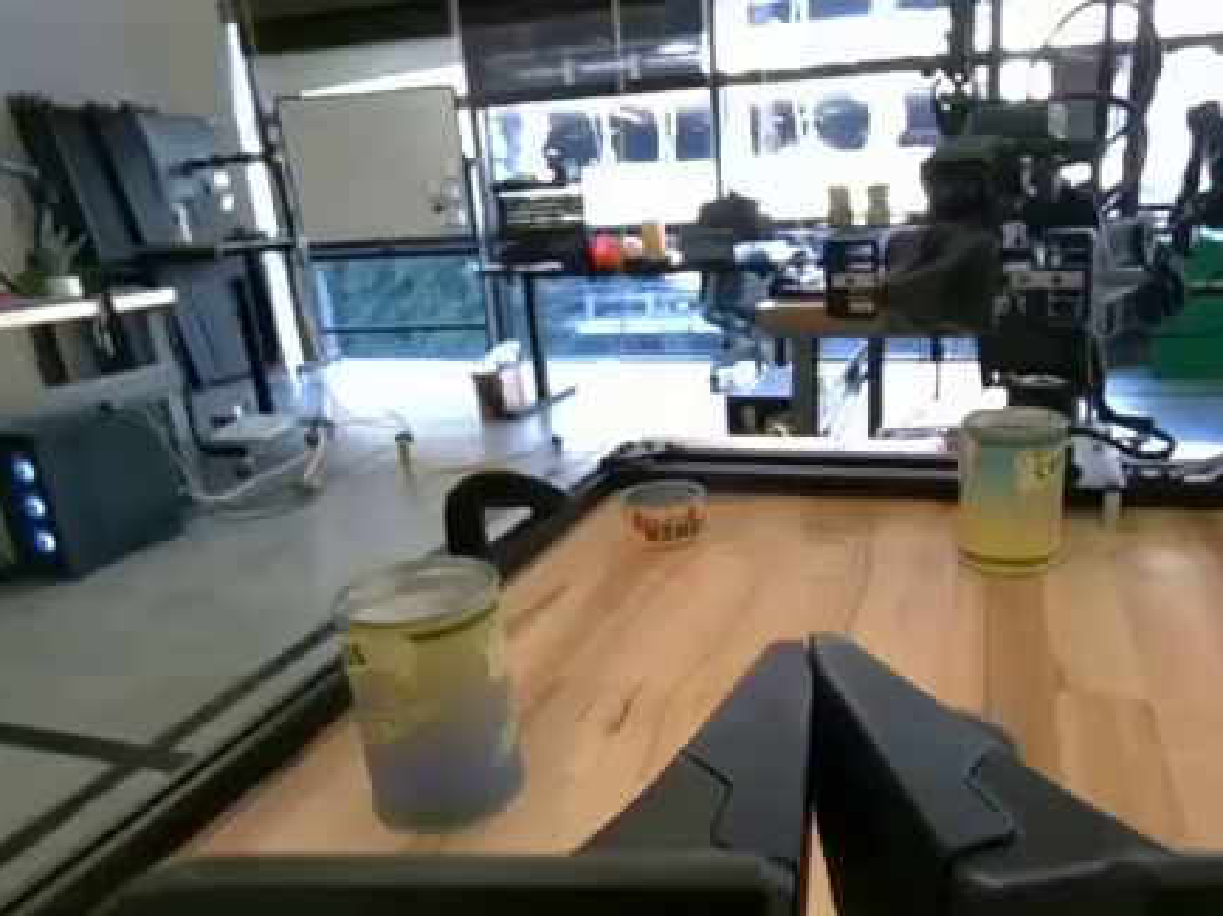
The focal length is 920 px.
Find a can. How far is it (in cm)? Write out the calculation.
Position in the image: (418, 618)
Opposite edges: (410, 565), (458, 823)
Span in pixels = √((458 - 410)² + (823 - 565)²) = 262 px
True span ≈ 11.2 cm
Distance = focal length × true span / span in pixels = 920 × 11.2 / 262 = 39.3 cm
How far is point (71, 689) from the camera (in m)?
2.24
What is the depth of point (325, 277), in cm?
479.6
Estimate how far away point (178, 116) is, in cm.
389.9
